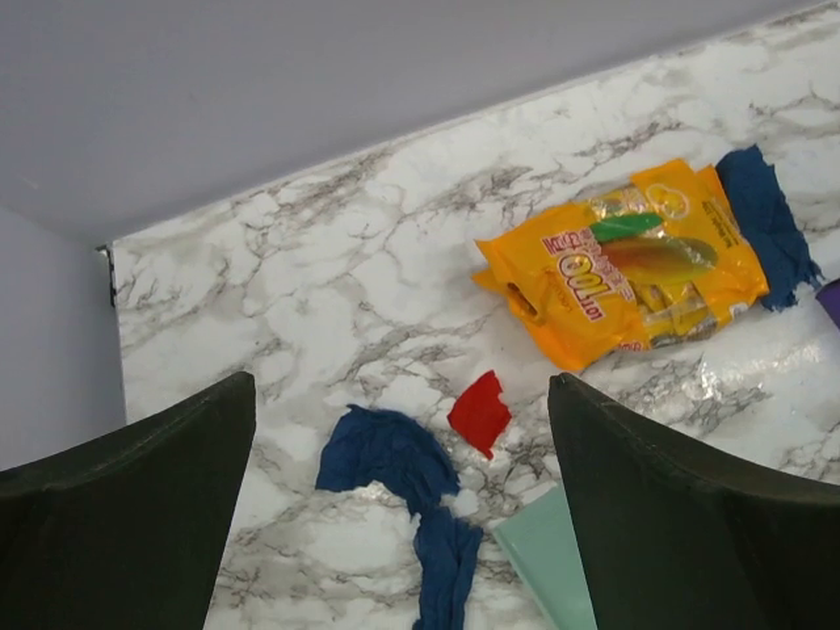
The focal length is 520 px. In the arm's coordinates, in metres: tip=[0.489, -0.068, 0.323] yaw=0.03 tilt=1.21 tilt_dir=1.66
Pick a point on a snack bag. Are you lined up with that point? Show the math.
Snack bag: at (646, 265)
Where the gripper would land if it went straight down: (470, 457)
Offset right in the picture ≈ 0.141 m
Offset up in the picture ≈ 0.132 m
Picture right, in the arm's axes = (cos(yaw), sin(yaw)) = (cos(0.03), sin(0.03)) = (1.000, 0.030)
Picture up, in the arm's axes = (-sin(yaw), cos(yaw)) = (-0.030, 1.000)
Move = offset right * picture right + offset up * picture up = 0.141 * (1.000, 0.030) + 0.132 * (-0.030, 1.000) = (0.137, 0.136) m
New position = tip + move = (0.489, -0.068) + (0.137, 0.136) = (0.626, 0.068) m
Length of the move = sqrt(0.137^2 + 0.136^2) = 0.193 m
Lined up (within 0.02 m)? 0.193 >= 0.02, so no
